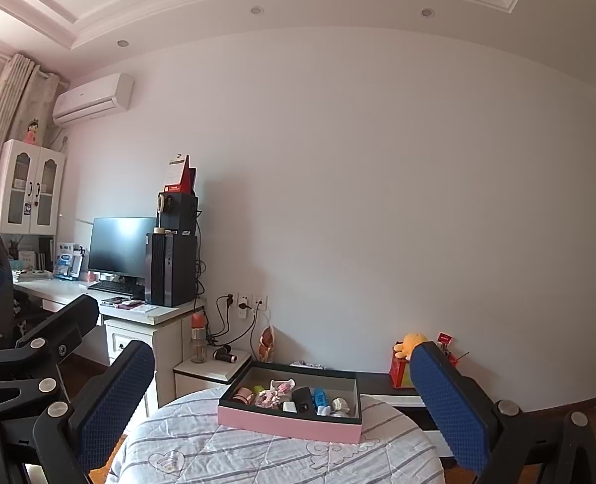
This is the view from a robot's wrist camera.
less depth (the surface at (x=441, y=333) vs the surface at (x=291, y=367))	The surface at (x=291, y=367).
greater camera distance (the surface at (x=371, y=380), the surface at (x=272, y=221))	The surface at (x=272, y=221).
point-to-point distance the surface at (x=534, y=162)–the surface at (x=272, y=221)	175 cm.
the surface at (x=534, y=162) observed depth	151 cm.
estimated 3D distance, the surface at (x=291, y=367) to the surface at (x=340, y=327)	93 cm.
the surface at (x=340, y=327) depth from viewpoint	163 cm.
viewer distance to the surface at (x=483, y=245)	154 cm.
